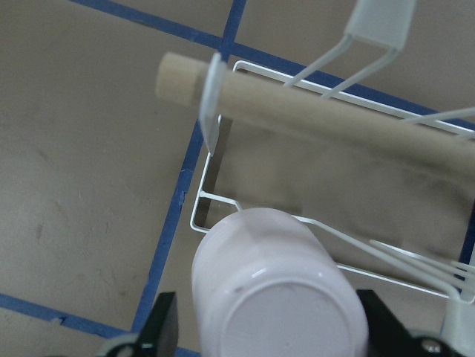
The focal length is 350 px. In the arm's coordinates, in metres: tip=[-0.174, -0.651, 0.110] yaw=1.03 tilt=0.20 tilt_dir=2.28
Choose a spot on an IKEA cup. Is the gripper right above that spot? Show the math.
IKEA cup: at (274, 297)
Going straight down, the gripper lands at: (264, 303)
Error right in the image ≈ -0.003 m
Error up in the image ≈ 0.016 m
Image right, in the arm's axes = (cos(yaw), sin(yaw)) = (cos(1.03), sin(1.03)) = (0.515, 0.857)
Image up, in the arm's axes = (-sin(yaw), cos(yaw)) = (-0.857, 0.515)
Move = error right × image right + error up × image up = -0.003 × (0.515, 0.857) + 0.016 × (-0.857, 0.515) = (-0.015, 0.006) m
Goal = tip + move = (-0.174, -0.651) + (-0.015, 0.006) = (-0.189, -0.645) m
Length of the move = √((-0.015)² + 0.006²) = 0.016 m
Lined up (within 0.02 m)? 0.016 < 0.02, so yes
